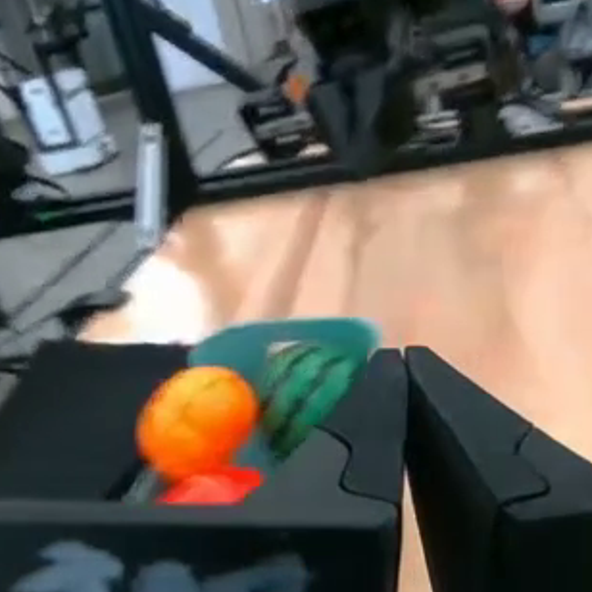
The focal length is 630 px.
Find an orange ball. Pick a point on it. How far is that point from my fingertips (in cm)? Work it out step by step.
Where the fingertips would meet: at (398, 374), depth: about 10.9 cm
Orange ball: at (202, 410), depth: about 26.7 cm
Ahead = object depth - fingertip depth = 26.7 - 10.9 = 15.8 cm
Right of the fingertips: about -6.8 cm
Down from the fingertips: about 4.3 cm
Total distance = sqrt(ahead^2 + right^2 + down^2) = sqrt(15.8^2 + (-6.8)^2 + 4.3^2) = 17.7 cm
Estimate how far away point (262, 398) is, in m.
0.30
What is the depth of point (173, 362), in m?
0.41
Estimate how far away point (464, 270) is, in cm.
47.0
